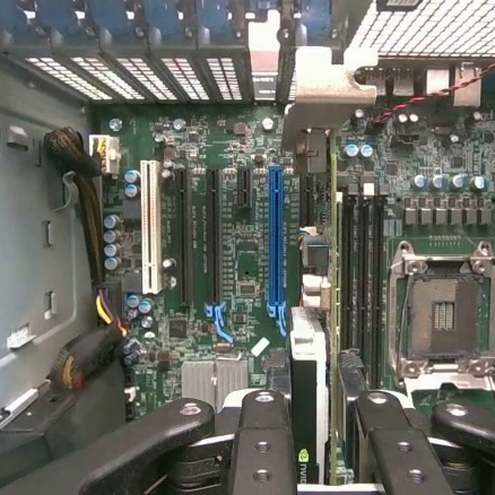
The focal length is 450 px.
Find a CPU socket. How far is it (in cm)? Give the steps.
Pixel: (443, 313)
Edges: (442, 254), (442, 372)
Apparent span = 372 − 254 = 118 px
Physical span ≈ 8.1 cm
Distance = focal length × physical span / apparent span = 450 × 8.1 / 118 = 30.9 cm
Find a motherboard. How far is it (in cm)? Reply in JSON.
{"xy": [229, 246], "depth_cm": 29.9}
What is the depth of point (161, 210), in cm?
29.4
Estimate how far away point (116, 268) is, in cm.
29.3
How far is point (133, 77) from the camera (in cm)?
23.0
